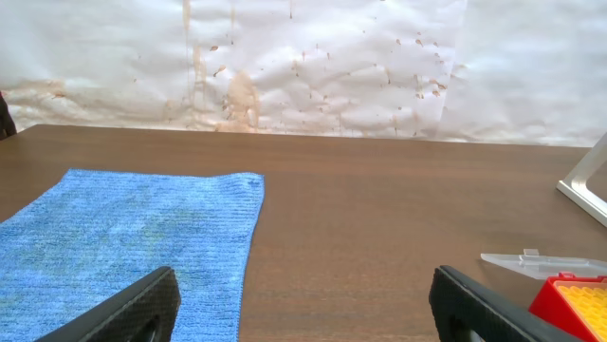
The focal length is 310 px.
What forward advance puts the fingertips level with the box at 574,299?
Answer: 10.6 centimeters ahead.
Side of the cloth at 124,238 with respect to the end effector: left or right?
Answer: Left, as far as I can tell.
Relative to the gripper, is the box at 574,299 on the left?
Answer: no
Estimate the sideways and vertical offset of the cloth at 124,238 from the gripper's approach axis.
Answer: You'd move 20.8 centimeters to the left and 14.8 centimeters down.
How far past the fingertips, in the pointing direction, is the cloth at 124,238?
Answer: The cloth at 124,238 is 19.3 centimeters ahead.
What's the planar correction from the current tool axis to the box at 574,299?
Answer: To line the gripper up with the box at 574,299 in its own frame, it should move 20.3 centimeters to the right and 11.4 centimeters down.
